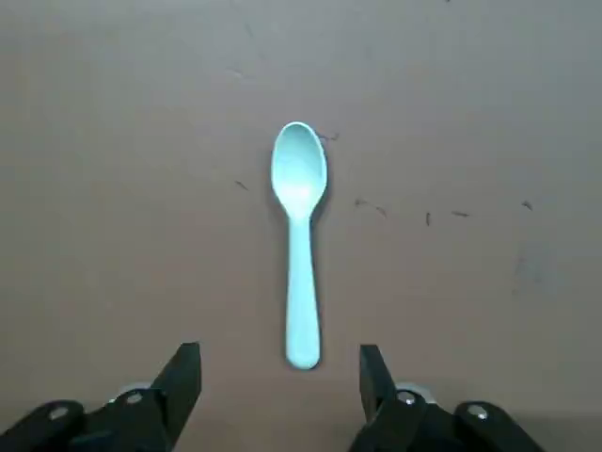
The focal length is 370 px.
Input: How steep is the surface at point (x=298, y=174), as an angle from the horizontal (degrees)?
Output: Roughly 3 degrees
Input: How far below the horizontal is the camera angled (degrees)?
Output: Roughly 77 degrees
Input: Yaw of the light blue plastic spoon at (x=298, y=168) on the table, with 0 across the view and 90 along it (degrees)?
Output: Roughly 89 degrees
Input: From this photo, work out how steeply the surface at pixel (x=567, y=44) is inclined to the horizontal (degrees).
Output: Roughly 0 degrees
